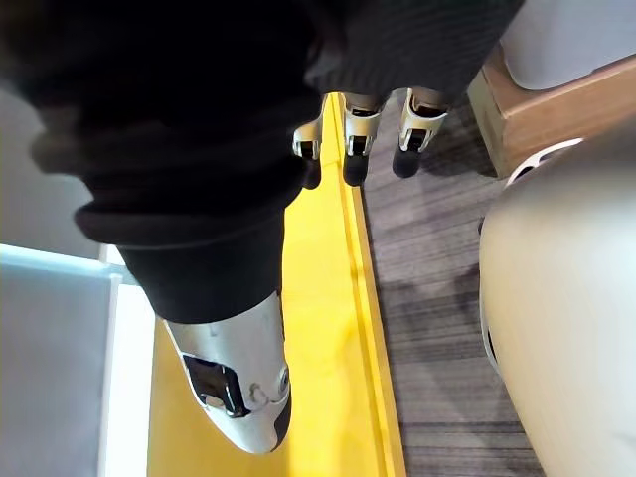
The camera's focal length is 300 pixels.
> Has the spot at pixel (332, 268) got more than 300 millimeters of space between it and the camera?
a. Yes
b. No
a.
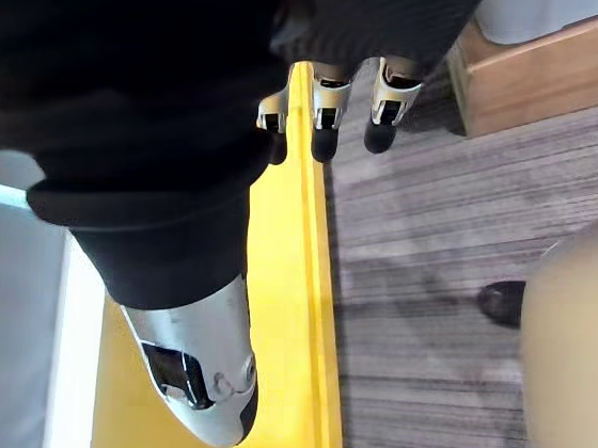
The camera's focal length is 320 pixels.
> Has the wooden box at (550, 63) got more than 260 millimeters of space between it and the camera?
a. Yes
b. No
a.
